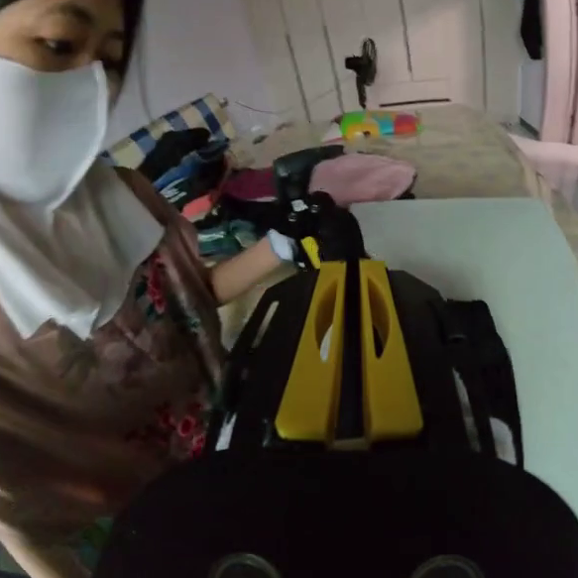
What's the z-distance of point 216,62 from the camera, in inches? 97 in
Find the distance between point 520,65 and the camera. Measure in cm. 158 cm
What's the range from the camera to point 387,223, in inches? 21 in
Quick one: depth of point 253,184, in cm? 90 cm
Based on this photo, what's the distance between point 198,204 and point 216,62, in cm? 272 cm
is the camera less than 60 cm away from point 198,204 no
